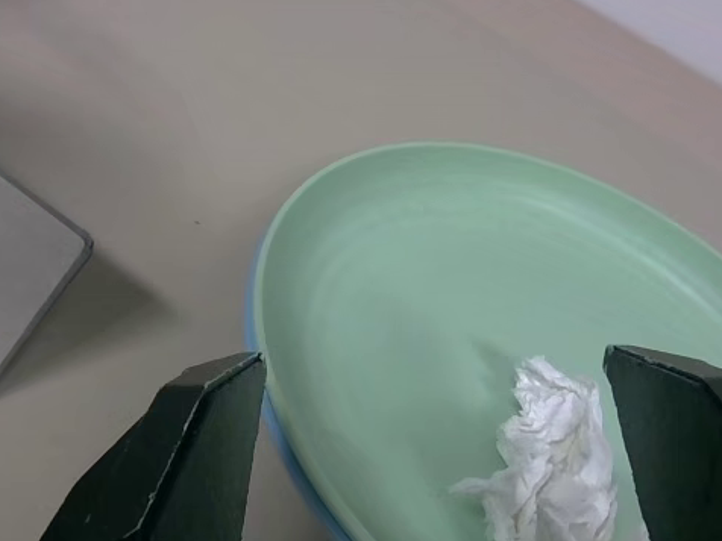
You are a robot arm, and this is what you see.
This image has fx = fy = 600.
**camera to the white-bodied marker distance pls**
I can't tell, because I don't see any white-bodied marker.

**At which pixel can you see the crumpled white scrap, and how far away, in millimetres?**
x=565, y=503, 140 mm

